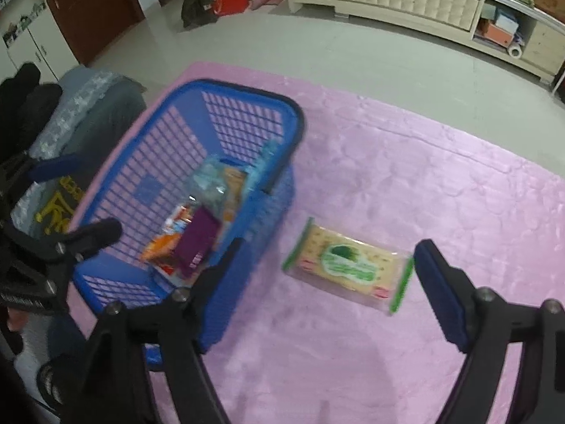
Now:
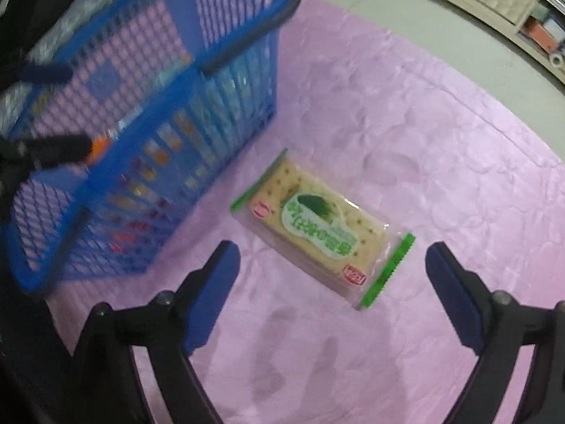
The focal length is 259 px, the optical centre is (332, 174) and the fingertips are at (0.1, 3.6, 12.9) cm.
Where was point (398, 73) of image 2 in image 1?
[378, 135]
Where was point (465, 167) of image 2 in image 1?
[443, 195]
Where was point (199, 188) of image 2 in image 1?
[255, 260]
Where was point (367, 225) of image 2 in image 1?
[382, 256]
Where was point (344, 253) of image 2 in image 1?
[371, 279]
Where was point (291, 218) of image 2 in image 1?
[328, 265]
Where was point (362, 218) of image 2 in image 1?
[377, 253]
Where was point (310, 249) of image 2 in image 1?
[346, 282]
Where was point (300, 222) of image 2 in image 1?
[335, 266]
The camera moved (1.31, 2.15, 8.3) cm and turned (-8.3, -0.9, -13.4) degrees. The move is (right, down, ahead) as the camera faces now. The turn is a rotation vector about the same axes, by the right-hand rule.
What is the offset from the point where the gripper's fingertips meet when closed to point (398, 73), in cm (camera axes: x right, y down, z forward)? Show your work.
Match in image 1: (378, 135)
Lens distortion: too large to triangulate
Depth by eye ≈ 26.7 cm
Right of the camera ≈ 7.3 cm
Down from the camera ≈ -11.1 cm
Offset = (right, down, depth) - fingertips = (7.3, -11.1, 26.7) - (0.1, 3.6, 12.9) = (7.2, -14.7, 13.8) cm
Between the fingers? no
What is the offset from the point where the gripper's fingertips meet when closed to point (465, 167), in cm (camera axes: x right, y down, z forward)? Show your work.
Match in image 1: (443, 195)
Lens distortion: too large to triangulate
Depth by eye ≈ 23.1 cm
Right of the camera ≈ 13.0 cm
Down from the camera ≈ -0.6 cm
Offset = (right, down, depth) - fingertips = (13.0, -0.6, 23.1) - (0.1, 3.6, 12.9) = (12.9, -4.2, 10.2) cm
Between the fingers? no
